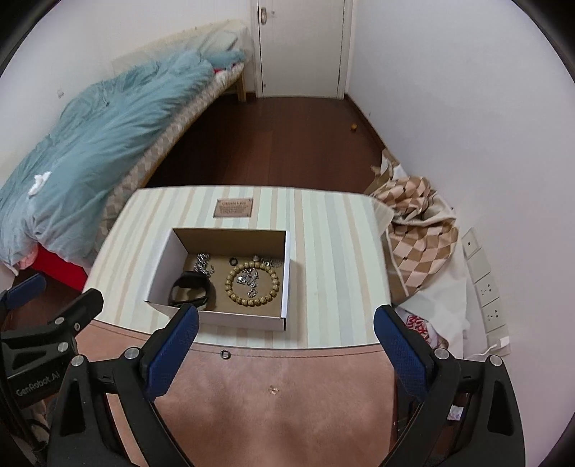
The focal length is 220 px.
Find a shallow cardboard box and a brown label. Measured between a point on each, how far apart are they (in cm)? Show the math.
Shallow cardboard box: pixel (286, 273), depth ~ 25.6 cm
Brown label: pixel (234, 207), depth ~ 41.3 cm
Gap in the image plane ~ 14.3 cm
Depth gap = 41.3 - 25.6 = 15.7 cm
Distance = sqrt(gap in the image plane**2 + depth gap**2) = sqrt(14.3**2 + 15.7**2) = 21.2 cm
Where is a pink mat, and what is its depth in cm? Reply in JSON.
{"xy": [273, 395], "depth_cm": 23.3}
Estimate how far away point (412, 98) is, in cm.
80.3
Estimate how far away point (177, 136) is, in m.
0.725
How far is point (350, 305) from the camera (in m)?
0.303
